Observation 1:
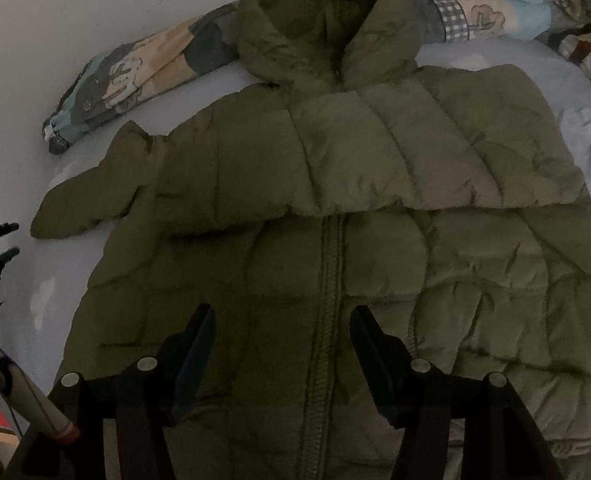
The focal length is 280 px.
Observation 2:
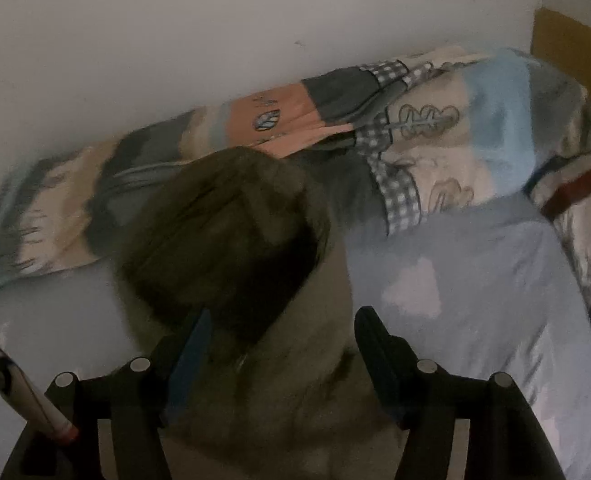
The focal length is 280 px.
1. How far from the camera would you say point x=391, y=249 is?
422 mm.
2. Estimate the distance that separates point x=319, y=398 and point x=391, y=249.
251 mm.
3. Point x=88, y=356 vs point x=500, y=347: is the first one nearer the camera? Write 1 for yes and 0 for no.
0
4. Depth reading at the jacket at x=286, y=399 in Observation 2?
277 mm.
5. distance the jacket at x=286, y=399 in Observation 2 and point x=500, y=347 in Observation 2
293 mm.
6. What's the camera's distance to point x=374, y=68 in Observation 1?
309 mm.
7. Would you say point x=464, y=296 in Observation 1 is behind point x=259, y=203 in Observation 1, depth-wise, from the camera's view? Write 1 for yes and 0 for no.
0
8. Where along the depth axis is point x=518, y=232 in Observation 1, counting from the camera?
136 mm.
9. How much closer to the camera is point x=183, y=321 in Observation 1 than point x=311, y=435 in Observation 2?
74 mm.
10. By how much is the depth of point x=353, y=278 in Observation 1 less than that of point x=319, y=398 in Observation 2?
117 mm.
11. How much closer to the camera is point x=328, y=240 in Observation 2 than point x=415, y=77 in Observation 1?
46 mm.
